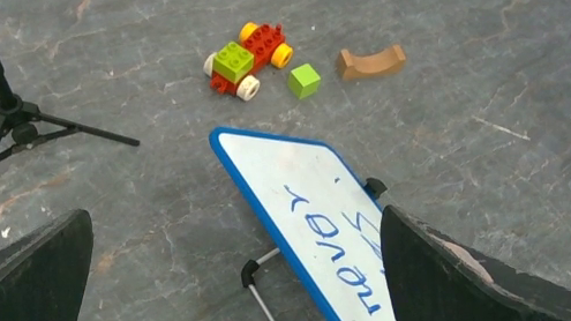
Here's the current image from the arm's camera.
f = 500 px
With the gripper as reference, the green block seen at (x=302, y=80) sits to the right.
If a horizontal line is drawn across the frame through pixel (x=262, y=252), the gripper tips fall above it.
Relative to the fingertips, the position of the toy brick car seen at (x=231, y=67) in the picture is higher.
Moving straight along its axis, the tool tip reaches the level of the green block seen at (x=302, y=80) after 330mm.
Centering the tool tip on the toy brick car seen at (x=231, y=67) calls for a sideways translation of 6mm left.
